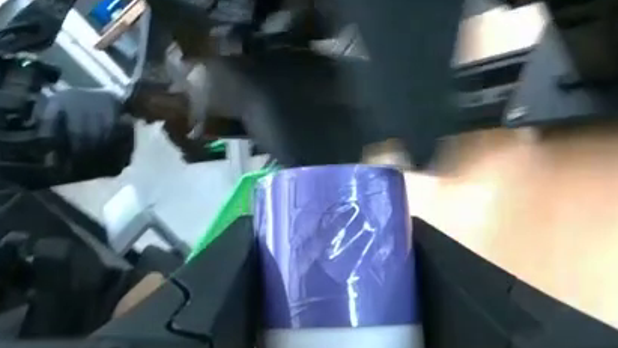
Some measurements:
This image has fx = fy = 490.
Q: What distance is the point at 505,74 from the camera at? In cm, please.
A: 42 centimeters
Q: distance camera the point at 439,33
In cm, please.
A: 9 centimeters
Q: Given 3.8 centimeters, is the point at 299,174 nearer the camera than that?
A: no
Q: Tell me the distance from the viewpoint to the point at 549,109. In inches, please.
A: 13 inches
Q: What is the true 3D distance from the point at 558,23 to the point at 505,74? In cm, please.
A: 10 centimeters
